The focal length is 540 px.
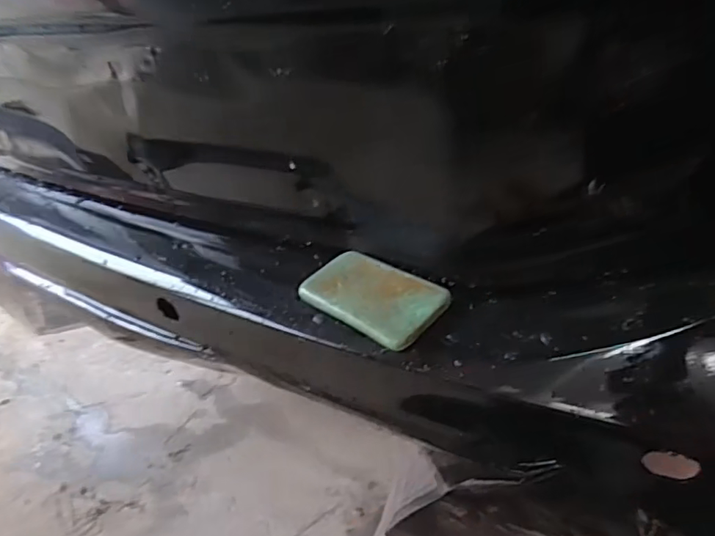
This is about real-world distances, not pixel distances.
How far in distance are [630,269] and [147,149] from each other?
1.391 ft

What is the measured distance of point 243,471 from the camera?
111.2 cm

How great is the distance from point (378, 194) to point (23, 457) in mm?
1221

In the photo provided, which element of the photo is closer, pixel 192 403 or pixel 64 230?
pixel 64 230

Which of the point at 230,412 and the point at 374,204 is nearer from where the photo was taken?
the point at 374,204

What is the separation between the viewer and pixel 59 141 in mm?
596

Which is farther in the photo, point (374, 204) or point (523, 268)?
point (374, 204)

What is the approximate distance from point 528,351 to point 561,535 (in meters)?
0.180

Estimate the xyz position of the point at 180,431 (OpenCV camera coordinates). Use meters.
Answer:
(-0.408, 0.380, 1.239)

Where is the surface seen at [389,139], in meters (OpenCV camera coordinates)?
(0.024, -0.094, 0.401)

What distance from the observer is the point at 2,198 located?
73.2cm

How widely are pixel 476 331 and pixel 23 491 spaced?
1.194m

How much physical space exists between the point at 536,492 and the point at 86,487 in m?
1.078

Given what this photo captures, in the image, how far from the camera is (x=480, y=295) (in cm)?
38.1

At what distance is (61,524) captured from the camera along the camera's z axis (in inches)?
41.86

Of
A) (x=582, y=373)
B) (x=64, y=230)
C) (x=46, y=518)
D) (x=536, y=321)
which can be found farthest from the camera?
(x=46, y=518)

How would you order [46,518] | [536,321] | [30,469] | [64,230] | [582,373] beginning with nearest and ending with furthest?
1. [582,373]
2. [536,321]
3. [64,230]
4. [46,518]
5. [30,469]

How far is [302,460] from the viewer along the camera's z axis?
3.667ft

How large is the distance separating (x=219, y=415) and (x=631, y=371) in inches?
43.73

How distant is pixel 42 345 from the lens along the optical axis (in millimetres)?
1574

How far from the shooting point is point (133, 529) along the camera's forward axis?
1039mm

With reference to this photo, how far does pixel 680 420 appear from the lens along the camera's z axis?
0.289 metres

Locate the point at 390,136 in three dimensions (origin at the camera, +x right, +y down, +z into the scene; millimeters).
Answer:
(25, -97, 399)
